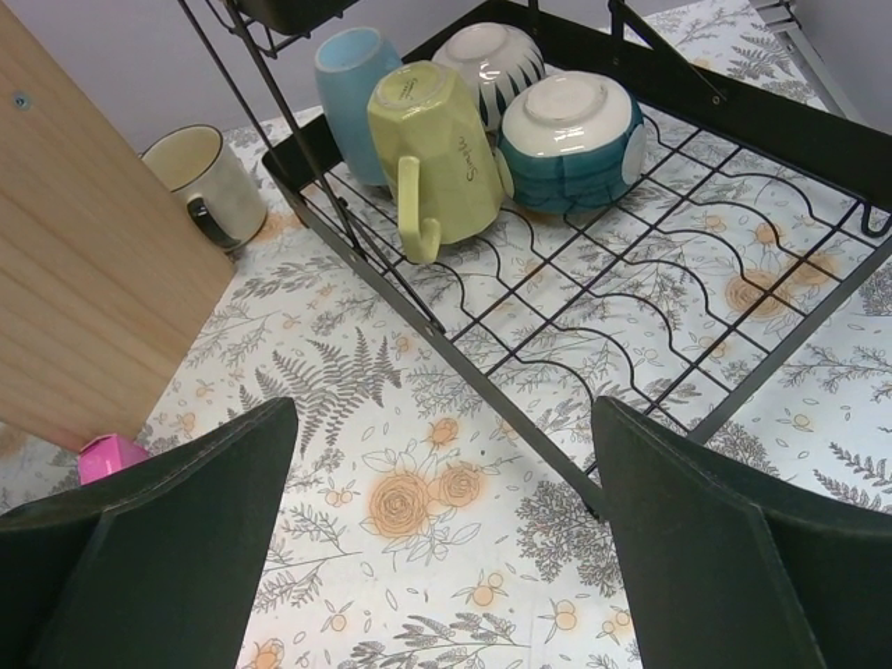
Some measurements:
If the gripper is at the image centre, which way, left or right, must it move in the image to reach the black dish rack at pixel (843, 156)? right
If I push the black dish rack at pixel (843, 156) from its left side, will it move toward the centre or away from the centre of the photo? away from the centre
